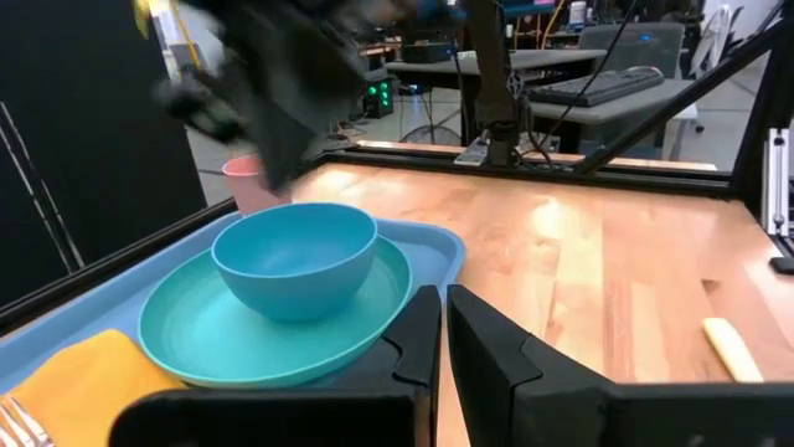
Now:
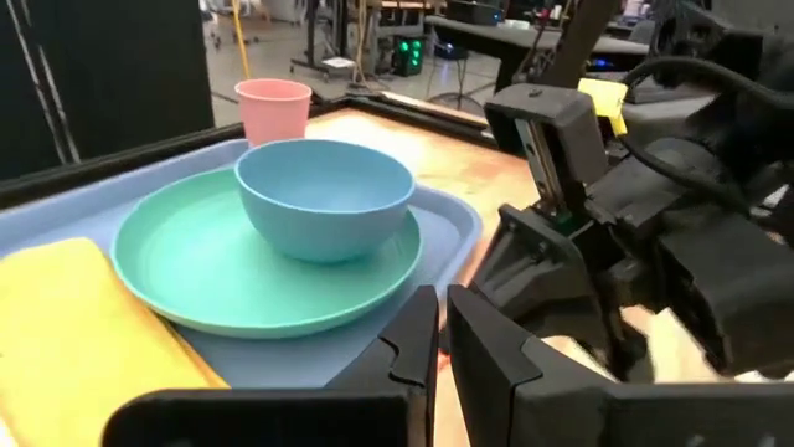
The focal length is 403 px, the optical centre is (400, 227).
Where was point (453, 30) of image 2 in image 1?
[409, 72]
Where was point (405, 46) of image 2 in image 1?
[373, 90]
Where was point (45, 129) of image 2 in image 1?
[46, 237]
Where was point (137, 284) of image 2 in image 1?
[164, 360]
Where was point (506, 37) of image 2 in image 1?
[458, 69]
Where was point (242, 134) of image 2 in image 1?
[234, 207]
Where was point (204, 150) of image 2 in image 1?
[202, 230]
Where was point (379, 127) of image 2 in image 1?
[358, 175]
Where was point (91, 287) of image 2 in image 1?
[125, 371]
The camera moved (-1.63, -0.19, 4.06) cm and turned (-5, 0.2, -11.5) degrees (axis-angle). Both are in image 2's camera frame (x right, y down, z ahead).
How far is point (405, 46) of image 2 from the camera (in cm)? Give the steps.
In image 1: (373, 90)
Lens distortion: small
With the camera's turn undone = (373, 90) rotated by (5, -0.2, 11.5) degrees = (403, 47)
Shift in x = 403 - 405 = -2 px, too small to triangulate
Depth by eye ≈ 522.1 cm
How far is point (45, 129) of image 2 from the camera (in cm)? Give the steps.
In image 1: (46, 237)
Lens distortion: small
With the camera's turn undone = (46, 237) rotated by (5, -0.2, 11.5) degrees = (49, 130)
Shift in x = 49 - 45 = 4 px, too small to triangulate
Depth by eye ≈ 190.4 cm
